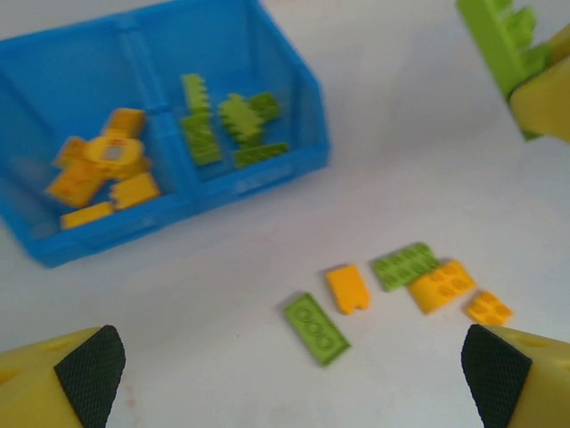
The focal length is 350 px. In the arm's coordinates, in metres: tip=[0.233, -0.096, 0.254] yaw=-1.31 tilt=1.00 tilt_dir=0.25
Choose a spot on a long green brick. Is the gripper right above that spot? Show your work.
Long green brick: pixel (315, 329)
Going straight down, the gripper lands at: (286, 401)
Offset right in the image ≈ 0.027 m
Offset up in the image ≈ 0.058 m
Image right, in the arm's axes = (cos(yaw), sin(yaw)) = (cos(-1.31), sin(-1.31)) = (0.258, -0.966)
Image up, in the arm's axes = (-sin(yaw), cos(yaw)) = (0.966, 0.258)
Move = offset right × image right + offset up × image up = 0.027 × (0.258, -0.966) + 0.058 × (0.966, 0.258) = (0.063, -0.011) m
New position = tip + move = (0.233, -0.096) + (0.063, -0.011) = (0.296, -0.107) m
Distance to move = √(0.063² + (-0.011)²) = 0.064 m
Lined up (within 0.02 m)? 0.064 ≥ 0.02, so no
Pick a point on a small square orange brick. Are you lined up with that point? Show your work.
Small square orange brick: pixel (485, 309)
Going straight down, the gripper lands at: (286, 401)
Offset right in the image ≈ 0.189 m
Offset up in the image ≈ 0.075 m
Image right, in the arm's axes = (cos(yaw), sin(yaw)) = (cos(-1.31), sin(-1.31)) = (0.258, -0.966)
Image up, in the arm's axes = (-sin(yaw), cos(yaw)) = (0.966, 0.258)
Move = offset right × image right + offset up × image up = 0.189 × (0.258, -0.966) + 0.075 × (0.966, 0.258) = (0.121, -0.163) m
New position = tip + move = (0.233, -0.096) + (0.121, -0.163) = (0.354, -0.259) m
Distance to move = √(0.121² + (-0.163)²) = 0.203 m
Lined up (within 0.02 m)? 0.203 ≥ 0.02, so no
